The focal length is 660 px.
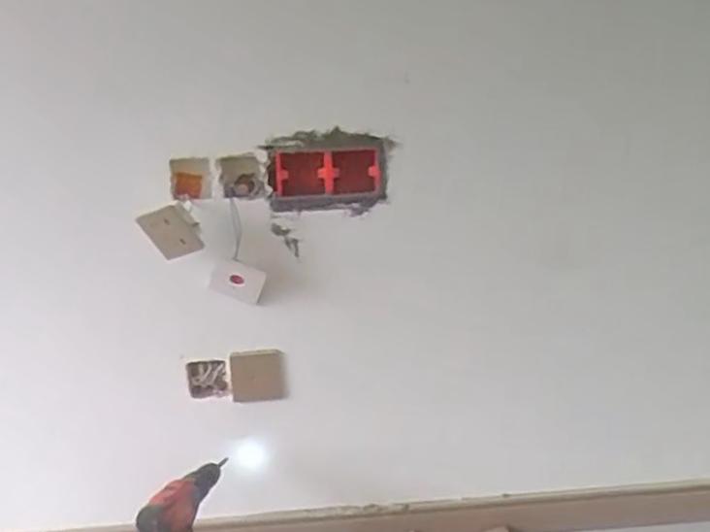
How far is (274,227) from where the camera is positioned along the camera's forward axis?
3.770 feet

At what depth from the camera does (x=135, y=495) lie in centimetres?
120.3

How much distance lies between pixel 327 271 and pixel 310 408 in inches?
10.00

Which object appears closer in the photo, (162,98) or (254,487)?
(162,98)

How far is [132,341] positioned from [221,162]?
0.367m

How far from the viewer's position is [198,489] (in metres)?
1.034

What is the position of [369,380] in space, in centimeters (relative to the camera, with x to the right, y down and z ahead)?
(2.6, 20.8, 120.4)

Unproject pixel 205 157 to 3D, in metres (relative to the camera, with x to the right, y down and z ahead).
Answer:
(-0.255, -0.184, 1.120)

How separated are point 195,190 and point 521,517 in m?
0.832

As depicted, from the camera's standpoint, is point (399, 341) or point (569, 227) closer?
point (569, 227)

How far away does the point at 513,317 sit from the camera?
1.237 m

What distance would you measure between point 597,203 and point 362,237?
382mm

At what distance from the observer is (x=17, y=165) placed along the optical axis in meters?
1.086

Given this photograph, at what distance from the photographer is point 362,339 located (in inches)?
46.79

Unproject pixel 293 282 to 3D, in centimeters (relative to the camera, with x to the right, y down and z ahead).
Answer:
(-11.0, 3.0, 117.5)

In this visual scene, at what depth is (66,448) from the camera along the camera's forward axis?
1.207 metres

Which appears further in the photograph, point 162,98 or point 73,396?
point 73,396

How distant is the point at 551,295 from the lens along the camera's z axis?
3.842ft

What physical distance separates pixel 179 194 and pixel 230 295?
207mm

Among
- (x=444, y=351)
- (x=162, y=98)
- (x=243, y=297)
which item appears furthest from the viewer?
(x=444, y=351)

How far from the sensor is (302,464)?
1.200 metres

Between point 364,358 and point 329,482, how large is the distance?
237 millimetres

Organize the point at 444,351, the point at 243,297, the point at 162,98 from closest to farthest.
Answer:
the point at 162,98 < the point at 243,297 < the point at 444,351
